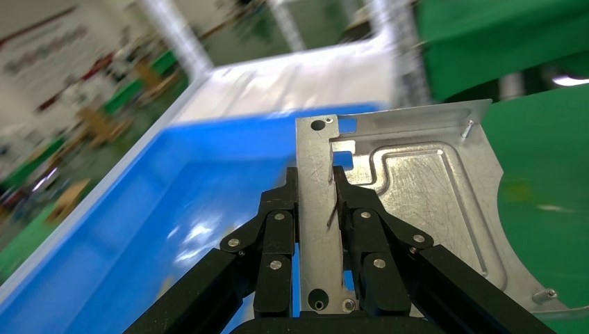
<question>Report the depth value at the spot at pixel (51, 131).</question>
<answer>421.5 cm</answer>
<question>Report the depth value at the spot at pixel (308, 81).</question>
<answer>58.9 cm</answer>
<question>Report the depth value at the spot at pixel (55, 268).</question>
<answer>32.3 cm</answer>
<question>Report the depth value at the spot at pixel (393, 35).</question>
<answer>58.9 cm</answer>
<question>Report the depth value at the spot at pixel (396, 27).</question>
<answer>58.9 cm</answer>
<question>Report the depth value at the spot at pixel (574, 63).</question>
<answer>108.7 cm</answer>
